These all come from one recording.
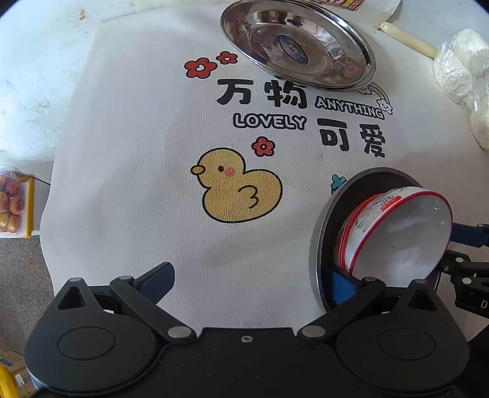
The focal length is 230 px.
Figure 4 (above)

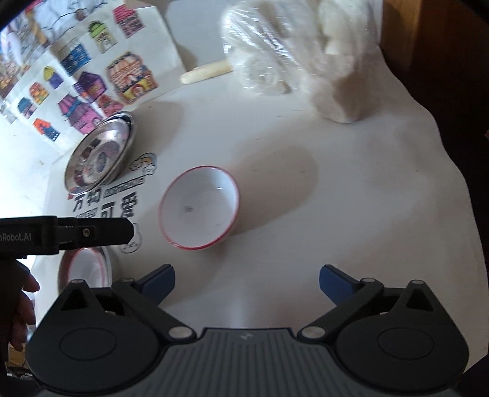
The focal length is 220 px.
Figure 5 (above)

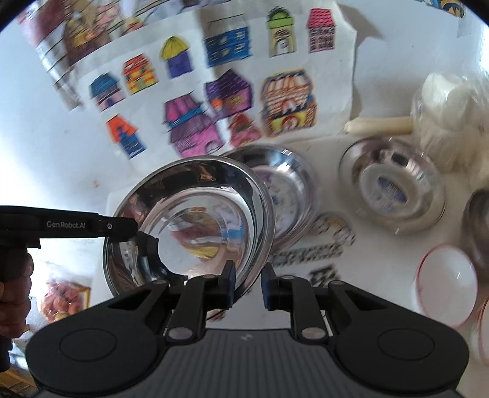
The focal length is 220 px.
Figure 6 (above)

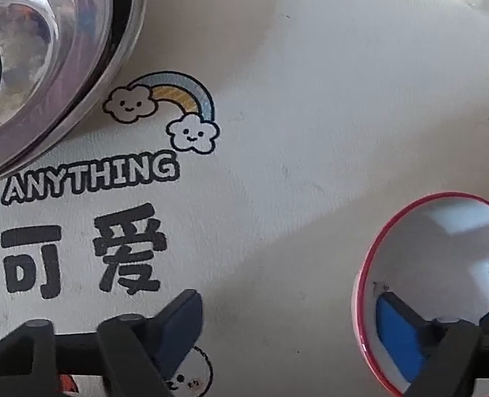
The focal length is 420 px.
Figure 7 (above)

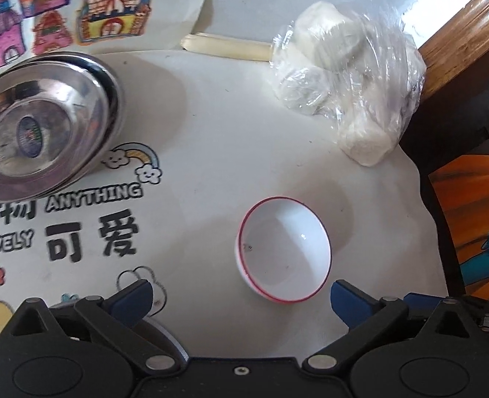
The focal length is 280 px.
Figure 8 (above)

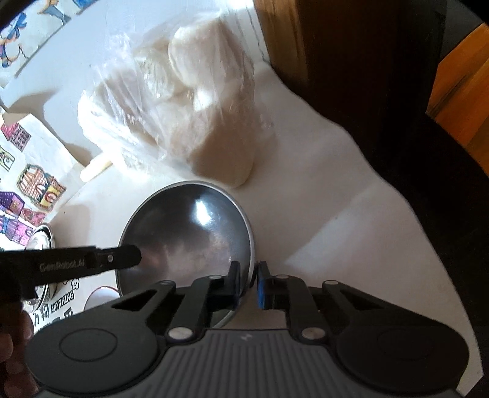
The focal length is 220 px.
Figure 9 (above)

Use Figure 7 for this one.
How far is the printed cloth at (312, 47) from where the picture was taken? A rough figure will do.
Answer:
Looks like 21 centimetres.
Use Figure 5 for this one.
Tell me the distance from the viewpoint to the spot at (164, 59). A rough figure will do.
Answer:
31 centimetres, roughly.
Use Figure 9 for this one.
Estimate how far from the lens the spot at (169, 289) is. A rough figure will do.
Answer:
Roughly 8 centimetres.
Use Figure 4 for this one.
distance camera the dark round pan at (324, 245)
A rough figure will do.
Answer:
The camera is 13 centimetres from the dark round pan at (324, 245).
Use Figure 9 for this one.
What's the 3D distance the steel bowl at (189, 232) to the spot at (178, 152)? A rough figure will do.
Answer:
That's roughly 7 centimetres.
